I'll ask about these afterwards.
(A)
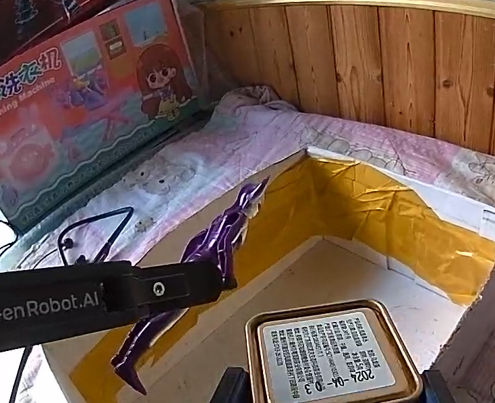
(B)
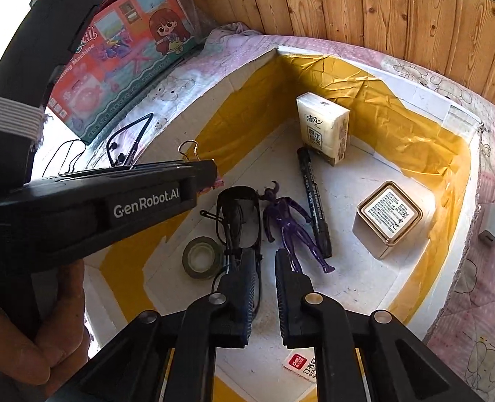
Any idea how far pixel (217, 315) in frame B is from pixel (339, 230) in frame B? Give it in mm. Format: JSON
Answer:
{"result_mm": 179}
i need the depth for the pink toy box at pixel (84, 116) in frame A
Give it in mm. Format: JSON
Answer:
{"result_mm": 745}
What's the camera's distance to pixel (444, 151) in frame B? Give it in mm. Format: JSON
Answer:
{"result_mm": 146}
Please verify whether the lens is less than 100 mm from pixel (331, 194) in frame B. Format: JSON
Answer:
{"result": false}
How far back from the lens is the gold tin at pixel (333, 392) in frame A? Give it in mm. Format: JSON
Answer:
{"result_mm": 99}
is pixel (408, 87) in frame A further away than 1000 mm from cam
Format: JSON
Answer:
{"result": false}
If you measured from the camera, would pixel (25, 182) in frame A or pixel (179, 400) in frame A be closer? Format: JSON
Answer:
{"result": "pixel (179, 400) in frame A"}
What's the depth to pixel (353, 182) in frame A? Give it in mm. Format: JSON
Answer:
{"result_mm": 380}
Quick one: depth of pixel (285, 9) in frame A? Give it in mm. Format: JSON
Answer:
{"result_mm": 675}
